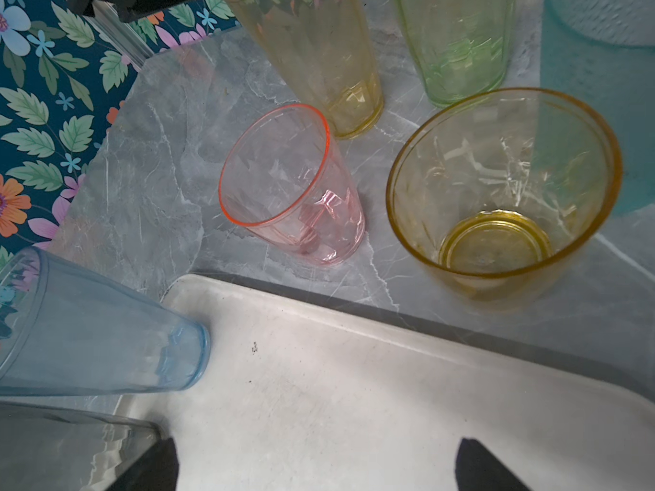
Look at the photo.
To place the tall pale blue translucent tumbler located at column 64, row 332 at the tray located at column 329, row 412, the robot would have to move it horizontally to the right in the image.
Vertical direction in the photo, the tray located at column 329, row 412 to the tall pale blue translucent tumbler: up.
